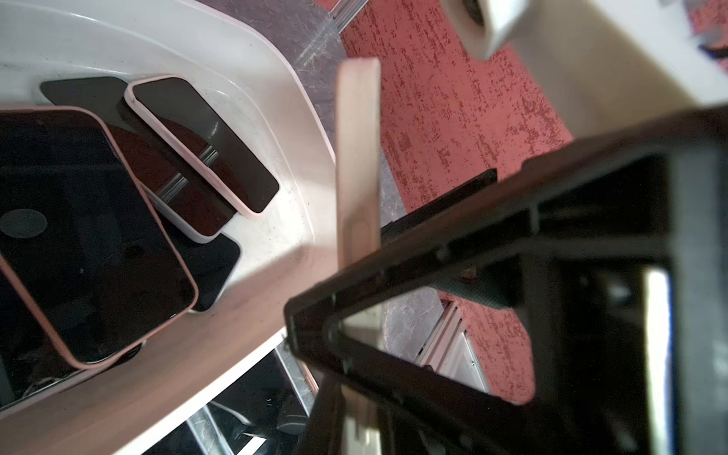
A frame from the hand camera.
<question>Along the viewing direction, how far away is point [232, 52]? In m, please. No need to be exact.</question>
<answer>0.28 meters, roughly.</answer>
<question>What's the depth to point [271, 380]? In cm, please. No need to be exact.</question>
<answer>About 25 centimeters from the camera.</answer>
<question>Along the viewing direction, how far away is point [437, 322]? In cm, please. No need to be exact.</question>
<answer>Somewhere near 56 centimeters.</answer>
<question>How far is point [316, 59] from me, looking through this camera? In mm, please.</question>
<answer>It's 498 millimeters away.</answer>
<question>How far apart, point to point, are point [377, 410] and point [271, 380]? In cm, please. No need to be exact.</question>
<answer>Roughly 22 centimeters.</answer>
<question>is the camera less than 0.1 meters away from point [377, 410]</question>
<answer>yes</answer>
